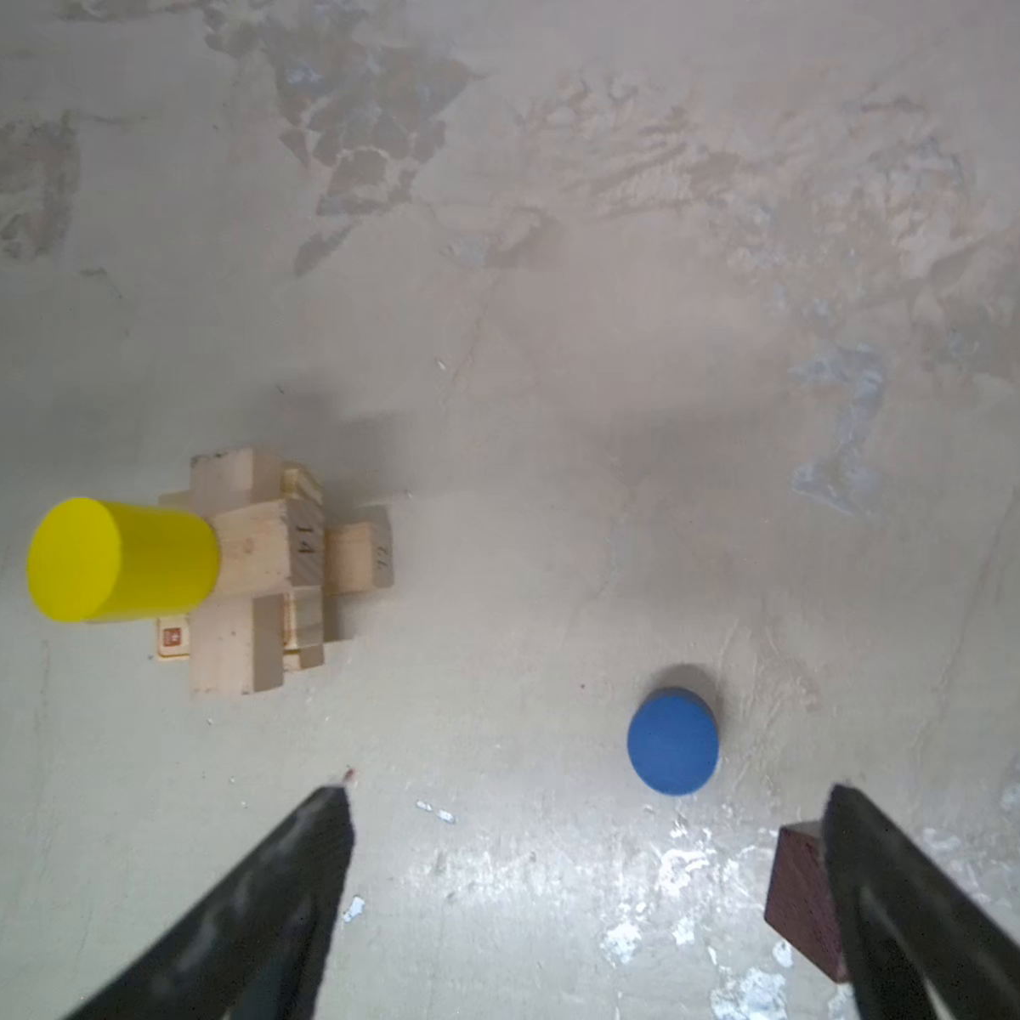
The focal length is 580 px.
Operator: Which is safer from a crop that removes the bottom part of the photo, the blue disc or the yellow cylinder seen at <123, 561>?
Robot: the yellow cylinder
Operator: For the shortest reach from an image edge to the blue disc, should the arm enter from the right or left edge?
Robot: right
Operator: Suppose I mirror this picture across its vertical axis. Would the blue disc then appear on the right or left?
Robot: left
Operator: With y measured upward from the image's bottom edge, which of the yellow cylinder seen at <123, 561> or the blue disc comes first when sorting by y descending?
Robot: the yellow cylinder
Operator: Is the yellow cylinder seen at <123, 561> most distant from the left or right edge of the photo?
Robot: right
